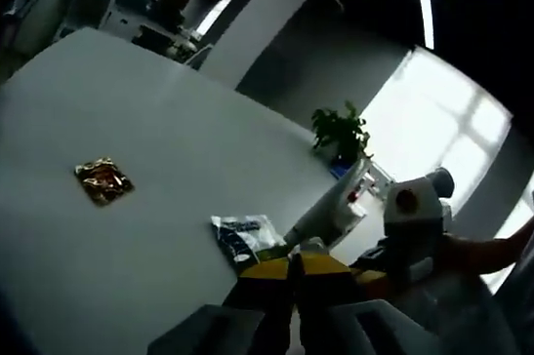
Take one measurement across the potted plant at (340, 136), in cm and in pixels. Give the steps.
True size ≈ 28.4 cm
Opposite edges: (314, 144), (362, 130)
Apparent size = √((362 - 314)² + (144 - 130)²) = 50 px
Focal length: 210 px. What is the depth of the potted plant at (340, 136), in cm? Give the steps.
Distance from the camera = focal length · true size / apparent size = 210 · 28.4 / 50 = 119.3 cm
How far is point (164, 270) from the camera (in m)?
0.153
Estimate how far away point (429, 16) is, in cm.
137.2
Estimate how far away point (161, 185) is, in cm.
24.3
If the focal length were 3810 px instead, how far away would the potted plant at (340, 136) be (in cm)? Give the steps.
Distance from the camera = focal length · true size / apparent size = 3810 · 28.4 / 50 = 2164.1 cm
